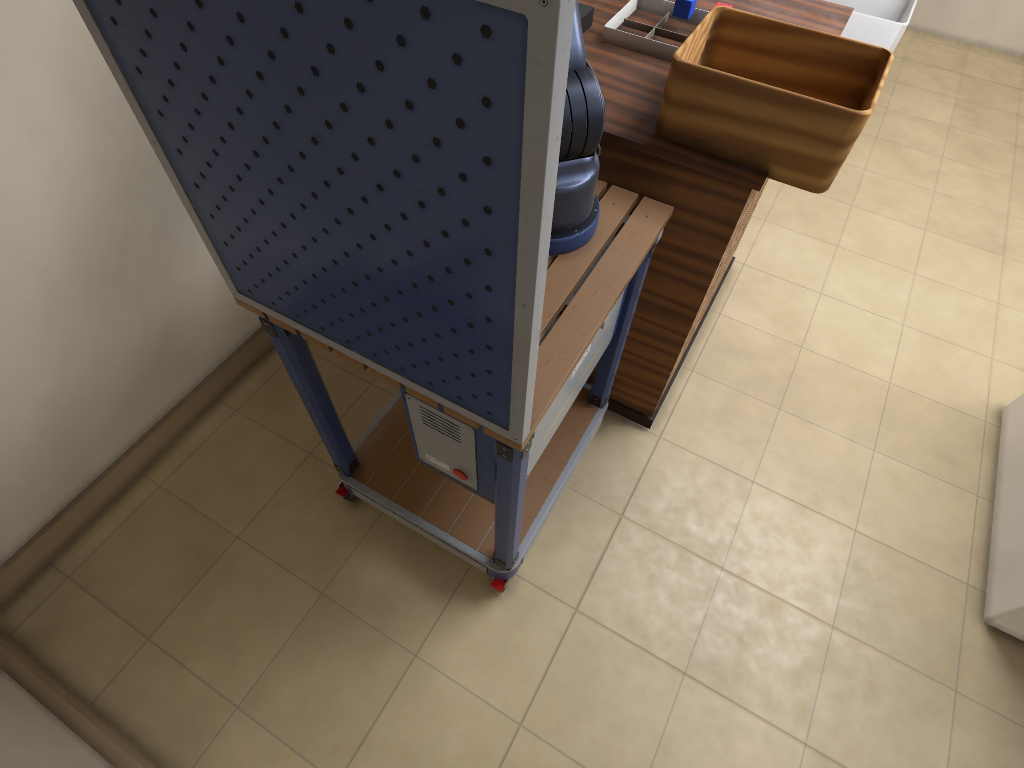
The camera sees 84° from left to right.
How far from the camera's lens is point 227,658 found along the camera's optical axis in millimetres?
1413

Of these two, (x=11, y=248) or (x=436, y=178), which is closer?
(x=436, y=178)

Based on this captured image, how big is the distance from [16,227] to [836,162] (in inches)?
61.99

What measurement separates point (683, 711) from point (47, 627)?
5.224 ft

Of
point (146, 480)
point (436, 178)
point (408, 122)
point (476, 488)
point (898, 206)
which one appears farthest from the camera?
point (898, 206)

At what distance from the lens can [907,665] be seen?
56.93 inches

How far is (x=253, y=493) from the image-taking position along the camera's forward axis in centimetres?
165.8

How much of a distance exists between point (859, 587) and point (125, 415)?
205.7cm

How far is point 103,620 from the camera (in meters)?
1.46

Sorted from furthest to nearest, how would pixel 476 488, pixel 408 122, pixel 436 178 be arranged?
1. pixel 476 488
2. pixel 436 178
3. pixel 408 122

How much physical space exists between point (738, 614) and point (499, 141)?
1452 mm

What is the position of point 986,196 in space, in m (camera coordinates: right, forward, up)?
(2.102, 2.537, 0.831)

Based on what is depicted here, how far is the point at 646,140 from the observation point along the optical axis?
1128 millimetres

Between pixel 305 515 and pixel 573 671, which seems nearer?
pixel 573 671

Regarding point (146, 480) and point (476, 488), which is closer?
point (476, 488)

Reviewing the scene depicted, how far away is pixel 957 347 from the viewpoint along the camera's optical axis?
2041mm

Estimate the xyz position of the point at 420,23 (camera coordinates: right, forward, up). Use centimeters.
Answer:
(-6.6, 41.3, 26.0)

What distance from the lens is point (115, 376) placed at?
1493 mm

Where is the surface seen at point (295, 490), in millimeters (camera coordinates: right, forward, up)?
(-630, 1667, -310)

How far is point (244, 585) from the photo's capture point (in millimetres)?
1513

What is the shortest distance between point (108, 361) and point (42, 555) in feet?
1.81

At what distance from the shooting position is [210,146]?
2.203ft

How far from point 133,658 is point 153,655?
0.05m
